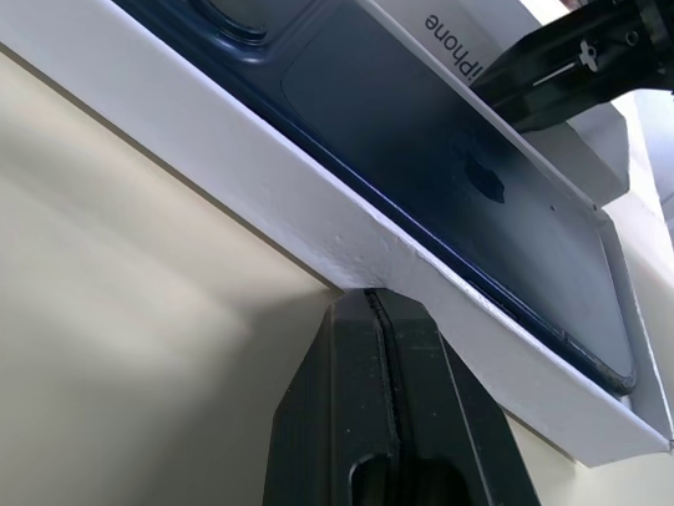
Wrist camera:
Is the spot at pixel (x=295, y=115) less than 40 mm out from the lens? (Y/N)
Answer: N.
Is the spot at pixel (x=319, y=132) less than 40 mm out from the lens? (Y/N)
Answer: N.
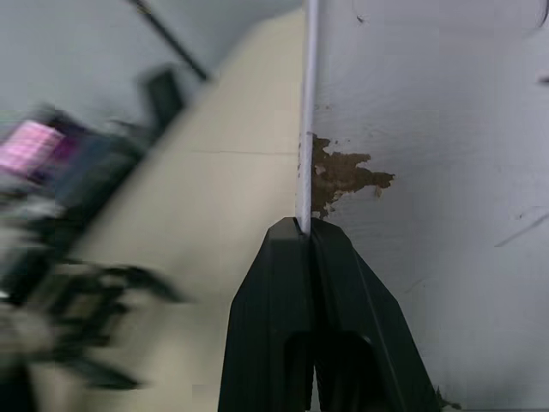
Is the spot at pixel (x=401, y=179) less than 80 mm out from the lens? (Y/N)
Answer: N.
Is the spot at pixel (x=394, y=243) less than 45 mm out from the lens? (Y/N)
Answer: N.
